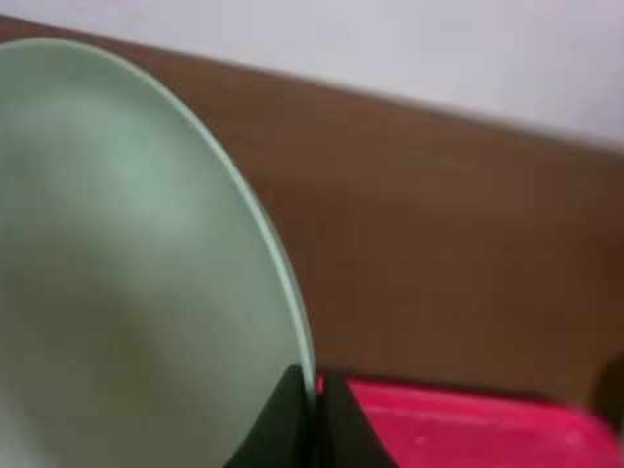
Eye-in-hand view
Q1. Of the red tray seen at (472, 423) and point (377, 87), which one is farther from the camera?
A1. point (377, 87)

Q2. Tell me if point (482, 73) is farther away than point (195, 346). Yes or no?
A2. Yes.

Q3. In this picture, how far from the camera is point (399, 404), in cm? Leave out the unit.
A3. 31.9

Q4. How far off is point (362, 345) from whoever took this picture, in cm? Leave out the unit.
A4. 34.5

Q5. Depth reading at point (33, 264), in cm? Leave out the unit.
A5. 13.9

